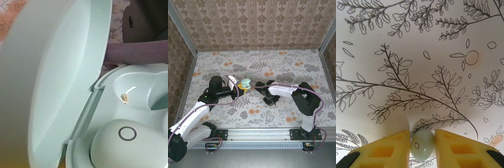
Input: Identify whichever of the spot at x=115, y=20 and the spot at x=133, y=142 lies farther from the camera. Reply in plain English.
Output: That's the spot at x=115, y=20.
Input: How far is the spot at x=135, y=2 from where the picture was taken (centimetres)? A rough figure will do. Reply in plain English.
Output: Maybe 16 cm.
Input: Is the spot at x=74, y=142 more than 20 cm from where the picture was taken? (yes/no)
Output: No
Input: Could you tell me how far apart the spot at x=115, y=20 and the spot at x=135, y=2 really are (centimetres)? A rough figure will do. Reply in plain English.
Output: Looks like 27 cm.
